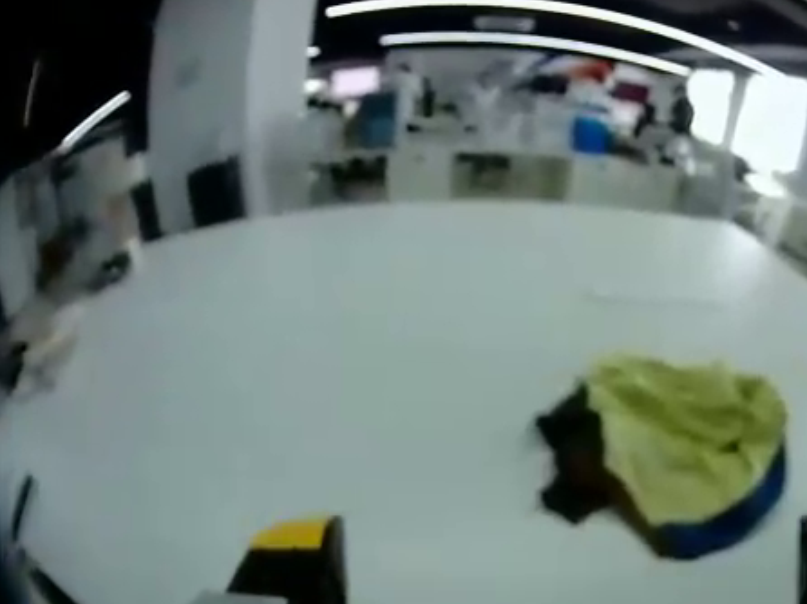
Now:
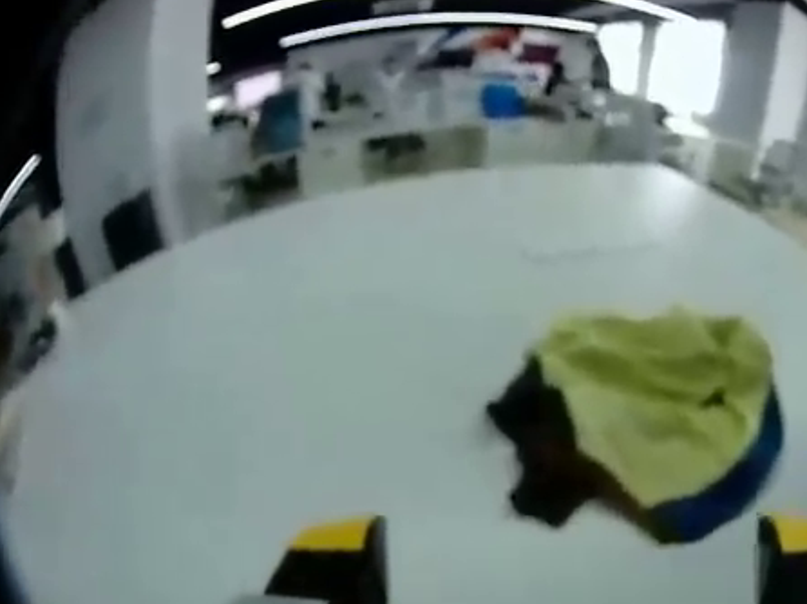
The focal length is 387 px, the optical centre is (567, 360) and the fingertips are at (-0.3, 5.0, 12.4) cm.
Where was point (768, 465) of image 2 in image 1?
[765, 509]
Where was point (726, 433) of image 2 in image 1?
[734, 476]
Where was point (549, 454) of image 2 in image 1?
[581, 465]
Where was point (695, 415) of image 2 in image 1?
[711, 456]
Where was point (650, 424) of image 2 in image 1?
[670, 457]
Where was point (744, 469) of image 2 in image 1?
[743, 509]
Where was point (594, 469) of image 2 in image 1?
[616, 484]
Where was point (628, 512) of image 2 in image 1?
[637, 526]
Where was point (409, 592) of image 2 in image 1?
[433, 566]
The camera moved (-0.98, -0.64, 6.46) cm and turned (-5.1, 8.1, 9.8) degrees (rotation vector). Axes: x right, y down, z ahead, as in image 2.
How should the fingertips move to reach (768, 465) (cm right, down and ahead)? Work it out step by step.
Match in image 1: (765, 509)
Lens distortion: too large to triangulate
Depth ≈ 30.7 cm
Right of the camera ≈ 18.1 cm
Down from the camera ≈ 9.5 cm
Offset = (right, down, depth) - fingertips = (18.1, 9.5, 30.7) - (-0.3, 5.0, 12.4) = (18.4, 4.5, 18.3) cm
Would closing now pinch that exact spot? no
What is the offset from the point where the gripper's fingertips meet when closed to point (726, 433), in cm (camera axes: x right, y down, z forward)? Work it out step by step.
Match in image 1: (734, 476)
Lens distortion: too large to triangulate
Depth ≈ 34.3 cm
Right of the camera ≈ 15.1 cm
Down from the camera ≈ 6.9 cm
Offset = (right, down, depth) - fingertips = (15.1, 6.9, 34.3) - (-0.3, 5.0, 12.4) = (15.4, 1.9, 21.9) cm
Would closing now pinch that exact spot? no
